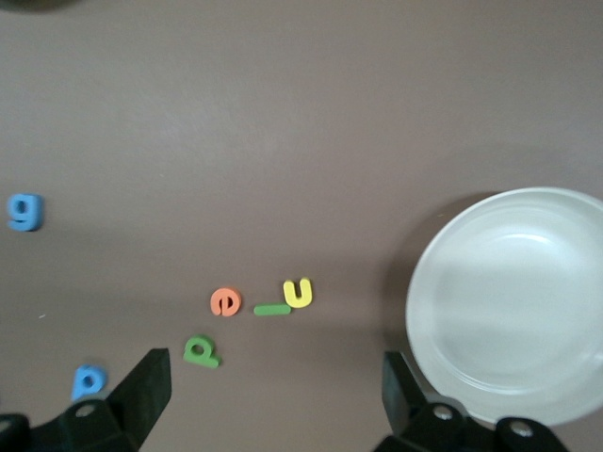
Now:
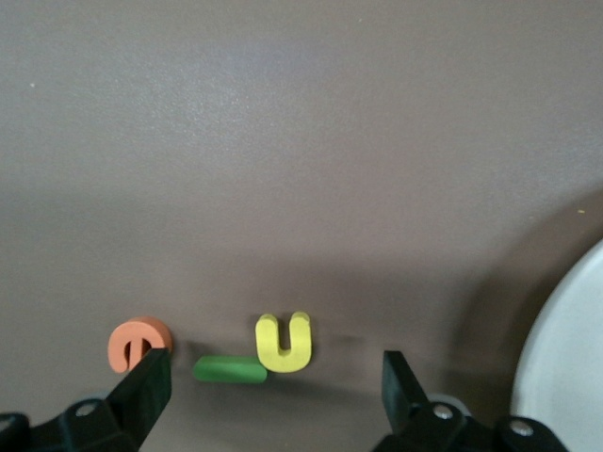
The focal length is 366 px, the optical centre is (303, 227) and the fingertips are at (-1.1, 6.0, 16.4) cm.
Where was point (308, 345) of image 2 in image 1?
[310, 293]
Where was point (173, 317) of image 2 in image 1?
[241, 285]
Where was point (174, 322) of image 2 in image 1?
[241, 287]
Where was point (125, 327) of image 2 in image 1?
[218, 291]
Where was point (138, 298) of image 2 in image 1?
[222, 276]
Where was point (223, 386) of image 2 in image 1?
[269, 317]
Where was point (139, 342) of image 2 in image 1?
[226, 298]
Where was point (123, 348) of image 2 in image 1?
[218, 302]
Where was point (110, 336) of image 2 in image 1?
[211, 297]
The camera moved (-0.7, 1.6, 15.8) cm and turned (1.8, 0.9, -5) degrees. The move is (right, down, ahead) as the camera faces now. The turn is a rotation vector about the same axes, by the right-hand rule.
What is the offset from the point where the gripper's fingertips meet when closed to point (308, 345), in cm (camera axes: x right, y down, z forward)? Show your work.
Match in image 1: (310, 293)
Lens distortion: small
Without the rotation = (310, 293) rotated by (-1.8, -0.9, 5) degrees = (298, 305)
Disparity in y = 305 - 345 = -40 px
Pixels from centre = 305 - 227 = 78 px
Depth = (focal length * move down - pixels from centre * move ahead) / disparity = (366 * 1.6 - 78 * 15.8) / (-40) = (585.6 - 1232.4) / (-40) = -646.8 / (-40) = 16.2 cm
Right of the camera = (x - centre x) * depth / focal length = (308 - 303) * 16.2 / 366 = 0.2 cm
Down from the camera = (y - centre y) * depth / focal length = (345 - 227) * 16.2 / 366 = 5.2 cm
Offset = (right, down, depth) - fingertips = (0.2, 5.2, 16.2) - (-1.1, 6.0, 16.4) = (1.3, -0.8, -0.2) cm
Between the fingers? yes
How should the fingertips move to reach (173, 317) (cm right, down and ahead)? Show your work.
Match in image 1: (241, 285)
Lens distortion: small
Without the rotation = (241, 285) rotated by (-1.8, -0.9, 5) degrees = (229, 291)
Disparity in x = 229 - 173 = 56 px
Pixels from centre = 229 - 303 = -74 px
Depth = (focal length * move right - pixels from centre * move ahead) / disparity = (366 * (-0.7) - (-74) * 15.8) / 56 = (-256.2 - (-1169.2)) / 56 = 913 / 56 = 16.3 cm
Right of the camera = (x - centre x) * depth / focal length = (173 - 303) * 16.3 / 366 = -5.8 cm
Down from the camera = (y - centre y) * depth / focal length = (317 - 227) * 16.3 / 366 = 4.0 cm
Offset = (right, down, depth) - fingertips = (-5.8, 4.0, 16.3) - (-1.1, 6.0, 16.4) = (-4.7, -2.0, -0.1) cm
Between the fingers? no
